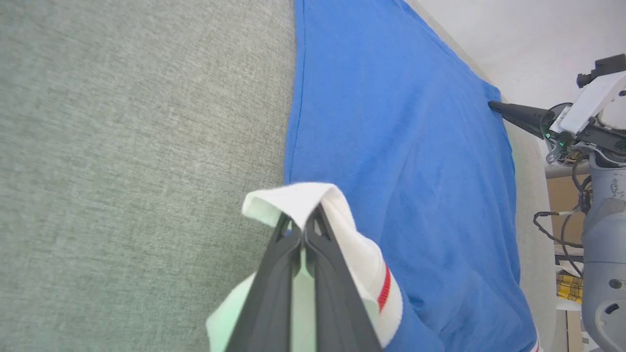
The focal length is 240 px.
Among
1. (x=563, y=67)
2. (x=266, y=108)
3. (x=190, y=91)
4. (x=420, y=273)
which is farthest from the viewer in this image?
(x=563, y=67)

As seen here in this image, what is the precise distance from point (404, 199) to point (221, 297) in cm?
14.2

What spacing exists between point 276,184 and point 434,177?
0.513 feet

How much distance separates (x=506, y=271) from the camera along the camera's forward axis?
26.1cm

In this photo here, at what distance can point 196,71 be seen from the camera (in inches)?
4.87

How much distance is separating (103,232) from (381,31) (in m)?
0.248

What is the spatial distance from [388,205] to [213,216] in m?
0.119

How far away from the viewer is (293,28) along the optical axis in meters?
0.163

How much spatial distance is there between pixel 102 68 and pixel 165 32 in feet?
0.113

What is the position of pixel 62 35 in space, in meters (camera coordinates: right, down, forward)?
(-0.107, -0.057, 0.097)

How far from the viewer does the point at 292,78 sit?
0.509 feet

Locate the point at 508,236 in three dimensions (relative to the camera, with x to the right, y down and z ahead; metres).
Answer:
(0.236, 0.081, 0.281)

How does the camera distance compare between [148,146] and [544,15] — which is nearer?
[148,146]

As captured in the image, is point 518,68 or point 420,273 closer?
point 420,273

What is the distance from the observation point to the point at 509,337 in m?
0.222

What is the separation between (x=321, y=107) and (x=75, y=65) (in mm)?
125

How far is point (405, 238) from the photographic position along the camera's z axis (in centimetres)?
18.0

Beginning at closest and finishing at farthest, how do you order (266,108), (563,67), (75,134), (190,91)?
(75,134) < (190,91) < (266,108) < (563,67)

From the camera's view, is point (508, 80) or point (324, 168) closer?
point (324, 168)

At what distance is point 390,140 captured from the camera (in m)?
0.191

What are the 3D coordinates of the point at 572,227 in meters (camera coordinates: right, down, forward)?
(0.911, 0.203, 0.793)

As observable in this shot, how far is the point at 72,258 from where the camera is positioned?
0.093m

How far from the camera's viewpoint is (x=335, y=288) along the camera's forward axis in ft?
0.204
